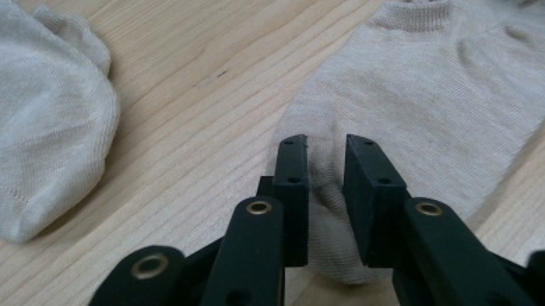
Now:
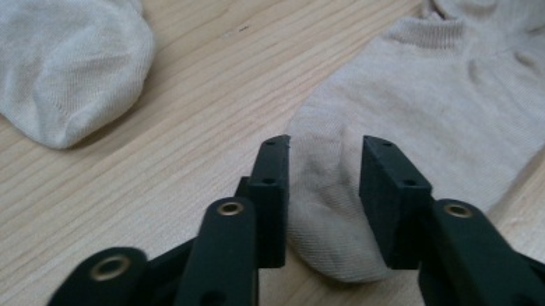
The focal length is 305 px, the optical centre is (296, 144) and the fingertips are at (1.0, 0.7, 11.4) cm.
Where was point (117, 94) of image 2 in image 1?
[81, 169]
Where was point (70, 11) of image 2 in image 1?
[22, 77]
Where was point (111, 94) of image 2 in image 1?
[74, 169]
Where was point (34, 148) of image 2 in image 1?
out of view
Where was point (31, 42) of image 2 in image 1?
out of view
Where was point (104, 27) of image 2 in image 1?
[60, 93]
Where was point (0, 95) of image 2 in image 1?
out of view
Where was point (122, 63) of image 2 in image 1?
[84, 132]
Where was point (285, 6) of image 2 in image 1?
[269, 41]
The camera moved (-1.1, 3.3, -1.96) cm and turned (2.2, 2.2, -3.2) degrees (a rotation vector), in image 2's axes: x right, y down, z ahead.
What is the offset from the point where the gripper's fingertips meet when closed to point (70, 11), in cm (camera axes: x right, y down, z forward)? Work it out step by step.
Same point in image 1: (22, 77)
Lens distortion: small
Without the rotation = (22, 77) rotated by (-2.2, -2.2, 3.2) degrees = (7, 71)
Shift in x = 7 - 70 = -63 px
Pixels from centre = 7 - 296 = -289 px
Depth = (focal length · move right - pixels from centre · move ahead) / shift = (305 · (-1.1) - (-289) · (-1.96)) / (-63) = (-335.5 - 566.44) / (-63) = -901.94 / (-63) = 14.3 cm
Right of the camera = (x - centre x) · depth / focal length = (70 - 296) · 14.3 / 305 = -10.6 cm
Down from the camera = (y - centre y) · depth / focal length = (11 - 144) · 14.3 / 305 = -6.2 cm
From the fingertips = (right, down, depth) - fingertips = (-10.6, -6.2, 14.3) - (1.0, 0.7, 11.4) = (-11.6, -6.9, 2.9) cm
Would closing now pinch that exact spot? no
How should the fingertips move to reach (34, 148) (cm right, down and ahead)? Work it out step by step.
Same point in image 1: out of view, so can't triangulate
Estimated depth ≈ 13.1 cm
Right of the camera = (x - centre x) · depth / focal length = (34 - 296) · 13.1 / 305 = -11.3 cm
Down from the camera = (y - centre y) · depth / focal length = (148 - 144) · 13.1 / 305 = 0.2 cm
From the fingertips = (right, down, depth) - fingertips = (-11.3, 0.2, 13.1) - (1.0, 0.7, 11.4) = (-12.3, -0.5, 1.7) cm
Would closing now pinch that exact spot? no
